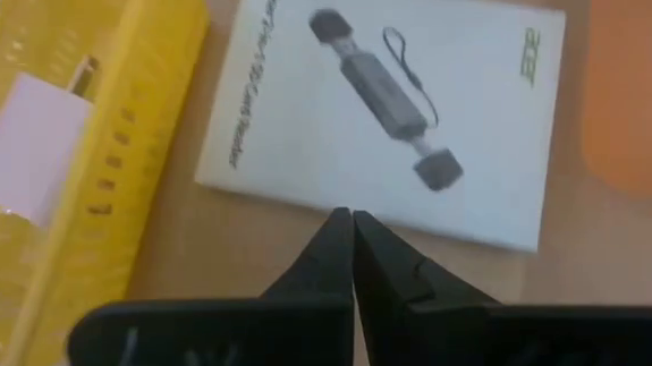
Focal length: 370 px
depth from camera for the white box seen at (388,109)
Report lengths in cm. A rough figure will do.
12
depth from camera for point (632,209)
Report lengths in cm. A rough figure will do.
13
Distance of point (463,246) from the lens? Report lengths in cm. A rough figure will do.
13
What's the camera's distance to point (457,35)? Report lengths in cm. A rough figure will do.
13
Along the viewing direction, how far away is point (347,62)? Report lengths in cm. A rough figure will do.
13
